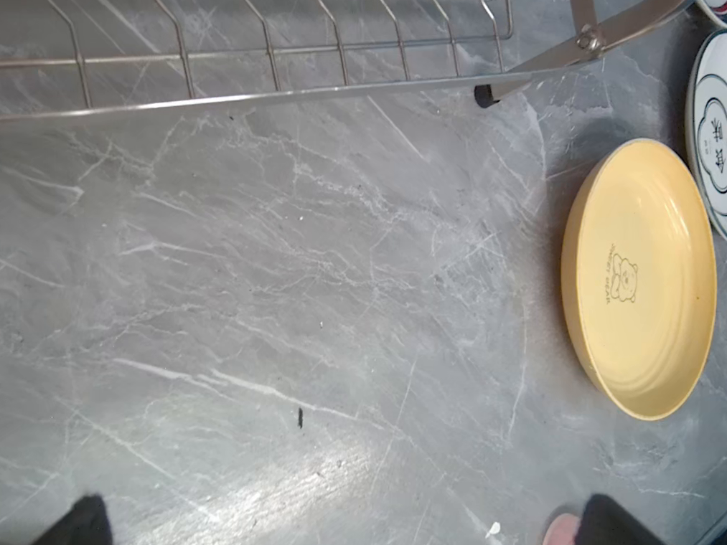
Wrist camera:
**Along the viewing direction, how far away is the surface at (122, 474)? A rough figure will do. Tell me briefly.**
Close to 20 cm.

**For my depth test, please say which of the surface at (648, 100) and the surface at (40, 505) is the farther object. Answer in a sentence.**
My answer is the surface at (648, 100).

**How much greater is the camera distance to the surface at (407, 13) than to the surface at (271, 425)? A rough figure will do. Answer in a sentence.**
I'd say 5 cm.

